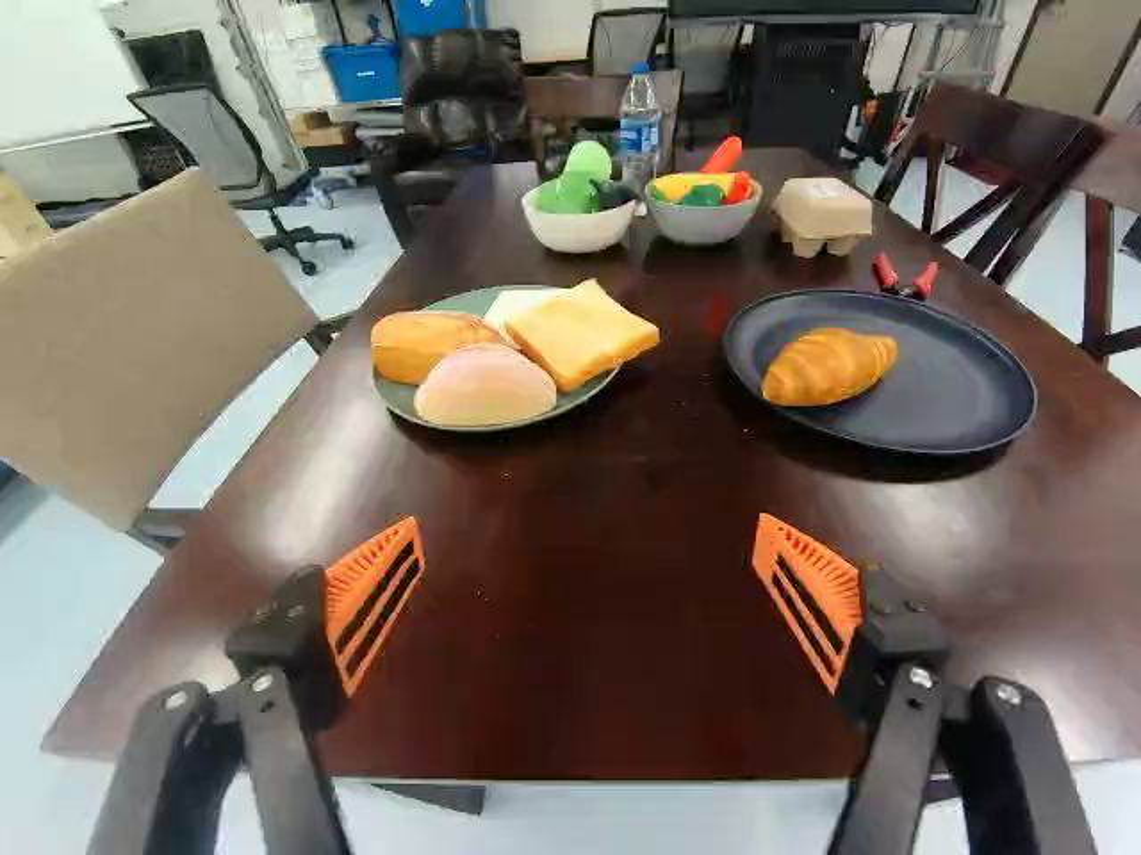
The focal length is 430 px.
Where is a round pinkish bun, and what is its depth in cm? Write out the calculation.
Pixel: (485, 387)
Opposite edges: (419, 385), (553, 385)
Size in pixels = 553 - 419 = 134 px
True size ≈ 10.5 cm
Depth = focal length · true size / size in pixels = 430 · 10.5 / 134 = 33.7 cm
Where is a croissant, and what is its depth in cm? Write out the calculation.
Pixel: (831, 366)
Opposite edges: (829, 328), (829, 405)
Size in pixels = 405 - 328 = 77 px
True size ≈ 6.7 cm
Depth = focal length · true size / size in pixels = 430 · 6.7 / 77 = 37.4 cm
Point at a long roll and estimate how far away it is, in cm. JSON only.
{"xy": [430, 346], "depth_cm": 37.6}
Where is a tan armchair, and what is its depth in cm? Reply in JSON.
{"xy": [161, 339], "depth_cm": 52.2}
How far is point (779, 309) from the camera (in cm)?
46.5
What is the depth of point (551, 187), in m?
0.585
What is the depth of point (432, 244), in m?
0.675
